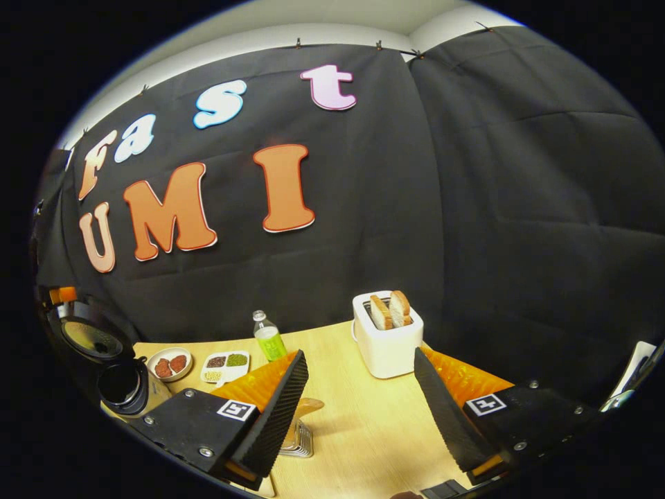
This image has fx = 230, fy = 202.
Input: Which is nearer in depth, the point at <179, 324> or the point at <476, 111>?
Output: the point at <476, 111>
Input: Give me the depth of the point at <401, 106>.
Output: approx. 662 millimetres
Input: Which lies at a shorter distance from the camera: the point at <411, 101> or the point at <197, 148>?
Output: the point at <197, 148>
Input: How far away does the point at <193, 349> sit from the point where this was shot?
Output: approx. 632 millimetres
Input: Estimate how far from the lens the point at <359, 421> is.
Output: approx. 301 millimetres
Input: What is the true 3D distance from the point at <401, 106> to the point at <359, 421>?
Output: approx. 1094 millimetres
